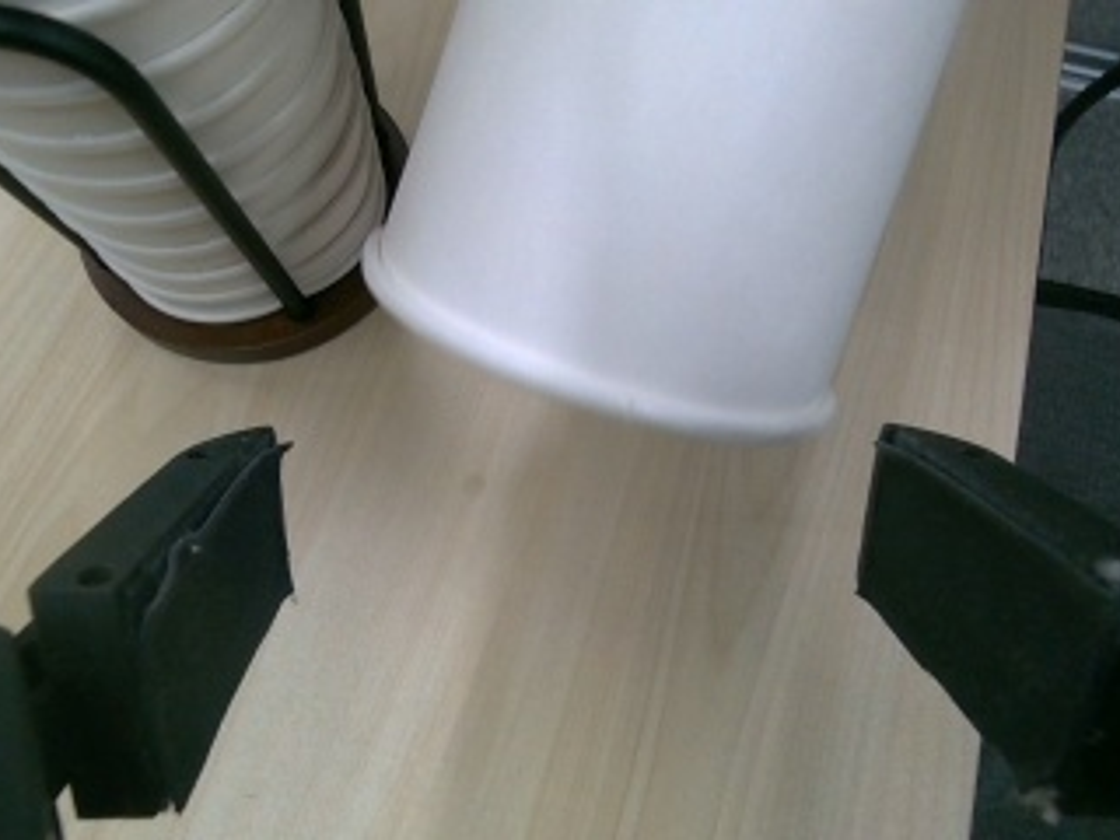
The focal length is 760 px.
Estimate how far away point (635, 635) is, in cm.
20.9
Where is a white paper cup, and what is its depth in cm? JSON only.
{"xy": [628, 239], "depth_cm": 9.7}
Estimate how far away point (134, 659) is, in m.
0.063
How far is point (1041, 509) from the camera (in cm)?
6.4
